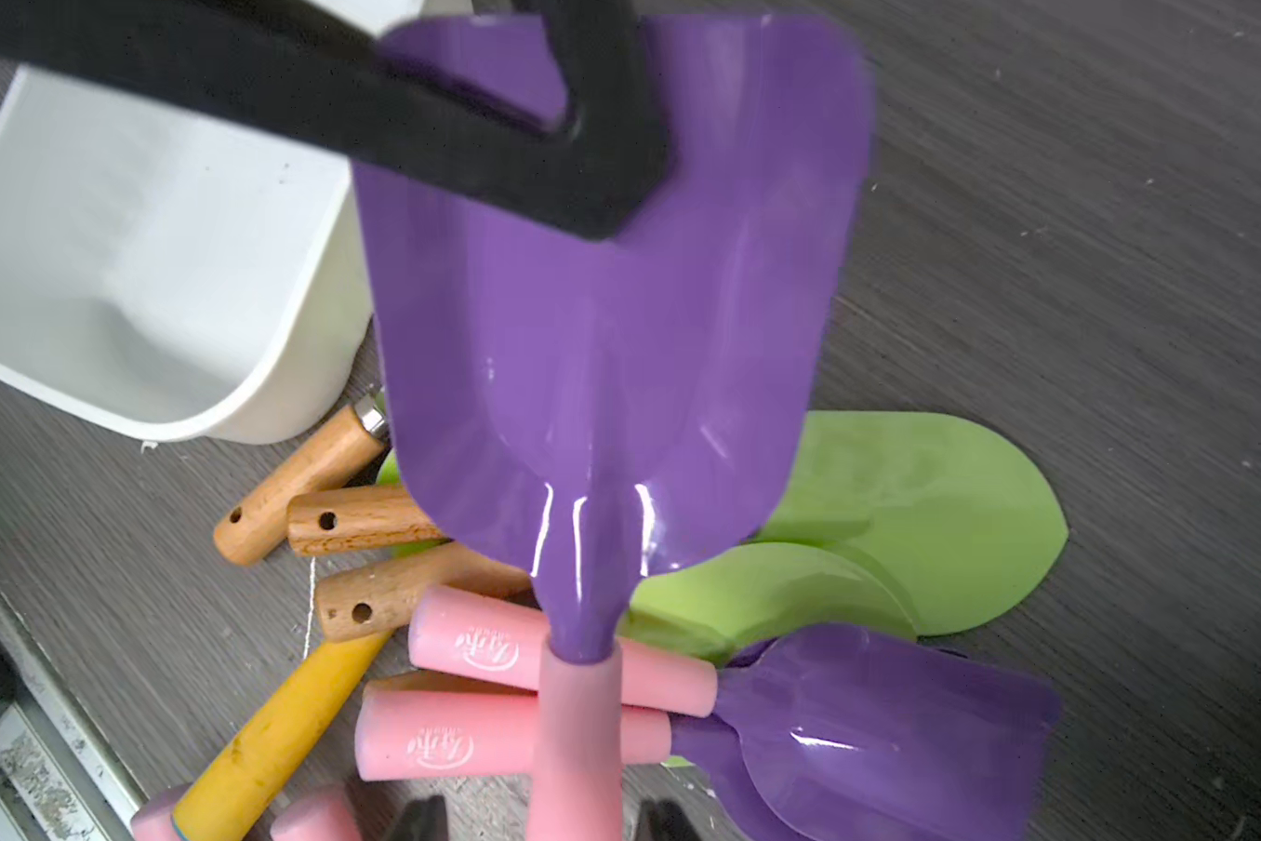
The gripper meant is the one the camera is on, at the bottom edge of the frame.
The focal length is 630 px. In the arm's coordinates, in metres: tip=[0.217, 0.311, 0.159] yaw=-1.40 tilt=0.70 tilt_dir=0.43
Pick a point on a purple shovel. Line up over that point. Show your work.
Purple shovel: pixel (611, 325)
Spot straight below the gripper: (587, 782)
Gap right in the picture ≈ 0.010 m
Gap up in the picture ≈ 0.072 m
Picture right, in the arm's axes = (cos(yaw), sin(yaw)) = (cos(-1.40), sin(-1.40)) = (0.170, -0.985)
Picture up, in the arm's axes = (-sin(yaw), cos(yaw)) = (0.985, 0.170)
Move = gap right × picture right + gap up × picture up = 0.010 × (0.170, -0.985) + 0.072 × (0.985, 0.170) = (0.073, 0.002) m
Goal = tip + move = (0.217, 0.311) + (0.073, 0.002) = (0.290, 0.313) m
Length of the move = √(0.073² + 0.002²) = 0.073 m
Already lined up (within 0.02 m)? 0.073 ≥ 0.02, so no
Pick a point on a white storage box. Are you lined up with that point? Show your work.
White storage box: pixel (127, 229)
Spot straight below the gripper: (587, 782)
Gap right in the picture ≈ -0.241 m
Gap up in the picture ≈ 0.200 m
Picture right, in the arm's axes = (cos(yaw), sin(yaw)) = (cos(-1.40), sin(-1.40)) = (0.170, -0.985)
Picture up, in the arm's axes = (-sin(yaw), cos(yaw)) = (0.985, 0.170)
Move = gap right × picture right + gap up × picture up = -0.241 × (0.170, -0.985) + 0.200 × (0.985, 0.170) = (0.156, 0.271) m
Goal = tip + move = (0.217, 0.311) + (0.156, 0.271) = (0.373, 0.582) m
Length of the move = √(0.156² + 0.271²) = 0.313 m
Lined up (within 0.02 m)? 0.313 ≥ 0.02, so no
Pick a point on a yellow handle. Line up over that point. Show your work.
Yellow handle: pixel (281, 740)
Spot straight below the gripper: (587, 782)
Gap right in the picture ≈ -0.119 m
Gap up in the picture ≈ -0.010 m (as if seen from straight overhead; perspective puts the point's pixel above the landing spot)
Picture right, in the arm's axes = (cos(yaw), sin(yaw)) = (cos(-1.40), sin(-1.40)) = (0.170, -0.985)
Picture up, in the arm's axes = (-sin(yaw), cos(yaw)) = (0.985, 0.170)
Move = gap right × picture right + gap up × picture up = -0.119 × (0.170, -0.985) + (-0.010) × (0.985, 0.170) = (-0.030, 0.116) m
Goal = tip + move = (0.217, 0.311) + (-0.030, 0.116) = (0.187, 0.427) m
Length of the move = √((-0.030)² + 0.116²) = 0.120 m
Already lined up (within 0.02 m)? 0.120 ≥ 0.02, so no
